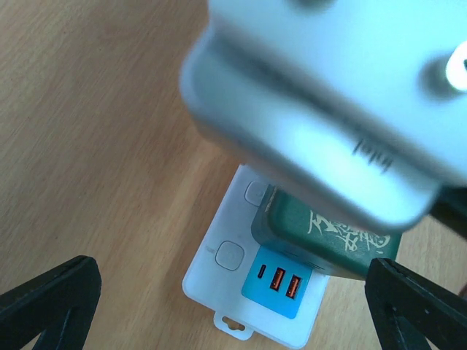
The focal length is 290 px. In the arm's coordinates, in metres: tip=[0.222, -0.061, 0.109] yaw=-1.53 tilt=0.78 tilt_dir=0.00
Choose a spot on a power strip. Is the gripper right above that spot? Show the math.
Power strip: at (226, 271)
Spot straight below the gripper: (228, 271)
Gap right in the picture ≈ -0.002 m
Gap up in the picture ≈ 0.000 m
Picture right, in the arm's axes = (cos(yaw), sin(yaw)) = (cos(-1.53), sin(-1.53)) = (0.041, -0.999)
Picture up, in the arm's axes = (-sin(yaw), cos(yaw)) = (0.999, 0.041)
Move = gap right × picture right + gap up × picture up = -0.002 × (0.041, -0.999) + 0.000 × (0.999, 0.041) = (0.000, 0.002) m
Target = tip + move = (0.222, -0.061) + (0.000, 0.002) = (0.222, -0.059) m
Length of the move = √(0.000² + 0.002²) = 0.002 m
Lined up (within 0.02 m)? 0.002 < 0.02, so yes
